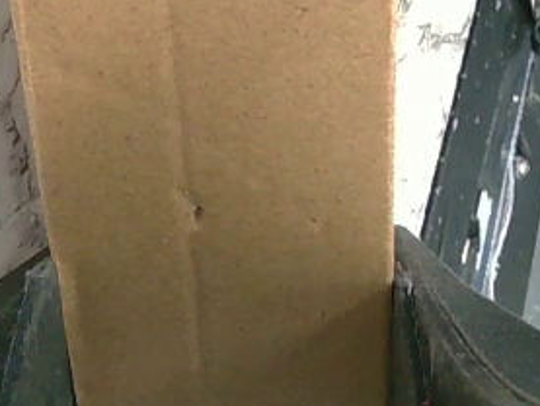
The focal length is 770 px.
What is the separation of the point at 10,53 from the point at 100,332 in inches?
3.41

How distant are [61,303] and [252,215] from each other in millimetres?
32

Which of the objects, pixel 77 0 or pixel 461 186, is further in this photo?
pixel 461 186

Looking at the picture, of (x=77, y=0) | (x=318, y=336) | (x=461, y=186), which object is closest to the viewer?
(x=77, y=0)

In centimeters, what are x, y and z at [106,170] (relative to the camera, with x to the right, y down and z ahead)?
(-2.3, -0.5, 10.6)

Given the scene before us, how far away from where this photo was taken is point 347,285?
11.4 cm

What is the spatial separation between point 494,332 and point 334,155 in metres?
0.03

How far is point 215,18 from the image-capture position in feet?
0.32

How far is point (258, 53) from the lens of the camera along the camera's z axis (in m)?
0.10

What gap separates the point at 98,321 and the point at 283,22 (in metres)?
0.05

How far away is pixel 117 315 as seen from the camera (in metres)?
0.12

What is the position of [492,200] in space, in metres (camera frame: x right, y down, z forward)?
(0.116, -0.002, 0.399)

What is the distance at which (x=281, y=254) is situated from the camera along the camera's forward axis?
4.39 inches

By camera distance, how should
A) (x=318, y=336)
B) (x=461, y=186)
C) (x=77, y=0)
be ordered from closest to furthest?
(x=77, y=0), (x=318, y=336), (x=461, y=186)

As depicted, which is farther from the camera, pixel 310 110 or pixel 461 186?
pixel 461 186

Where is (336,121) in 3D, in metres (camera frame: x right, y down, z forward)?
(0.009, -0.011, 0.103)

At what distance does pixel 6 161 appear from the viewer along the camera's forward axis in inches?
6.97

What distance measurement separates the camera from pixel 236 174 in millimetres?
106

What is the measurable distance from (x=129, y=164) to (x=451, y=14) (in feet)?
0.93

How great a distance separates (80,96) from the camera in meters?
0.10

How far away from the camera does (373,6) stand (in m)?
0.10

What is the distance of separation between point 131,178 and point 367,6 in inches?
1.56
